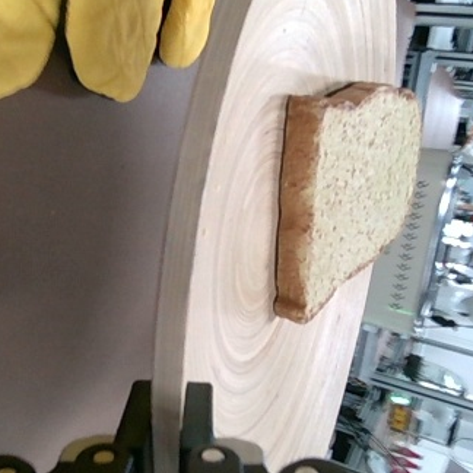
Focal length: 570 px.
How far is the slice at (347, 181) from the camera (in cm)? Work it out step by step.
Physical span ≈ 10.0 cm
Edges: (339, 287), (356, 83)
Span in the image = sqrt((356 - 339)^2 + (287 - 83)^2) = 205 px
Distance from the camera = focal length * physical span / span in the image = 570 * 10.0 / 205 = 27.8 cm
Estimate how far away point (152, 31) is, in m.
0.320
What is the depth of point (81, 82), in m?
0.280
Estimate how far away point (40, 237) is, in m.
0.301
